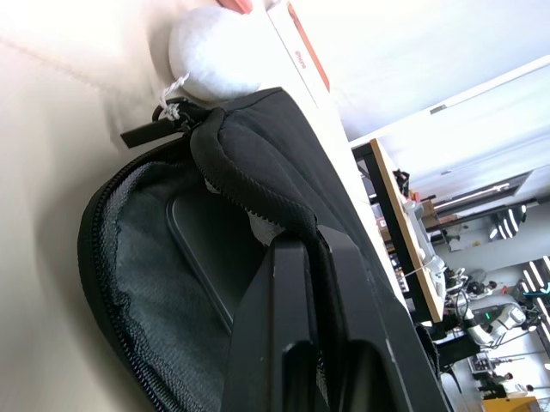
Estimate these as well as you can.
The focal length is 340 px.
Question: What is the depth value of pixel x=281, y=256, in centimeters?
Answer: 8

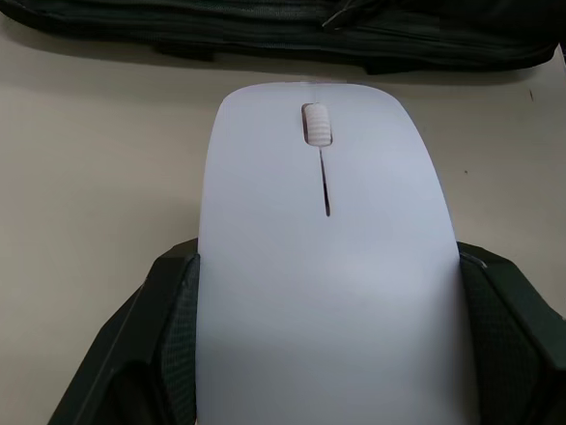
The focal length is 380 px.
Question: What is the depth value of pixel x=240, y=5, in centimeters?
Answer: 22

